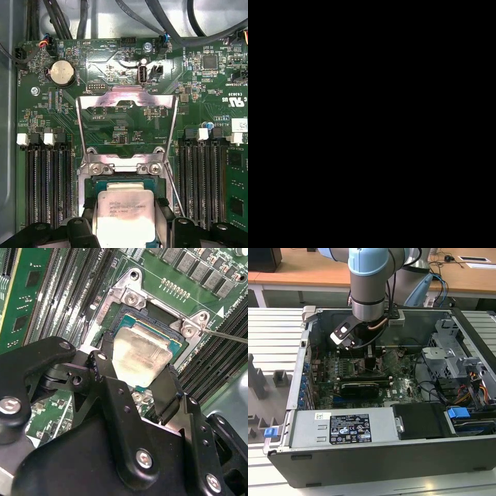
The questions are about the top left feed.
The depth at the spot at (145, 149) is 16.8 cm.
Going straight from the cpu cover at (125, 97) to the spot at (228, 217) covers 12.1 cm.
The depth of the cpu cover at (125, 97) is 16.8 cm.
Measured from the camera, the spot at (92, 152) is 16.6 cm away.
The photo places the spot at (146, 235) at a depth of 15.1 cm.
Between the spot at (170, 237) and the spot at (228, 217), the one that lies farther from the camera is the spot at (228, 217).
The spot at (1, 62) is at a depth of 15.1 cm.
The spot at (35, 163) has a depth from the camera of 16.2 cm.
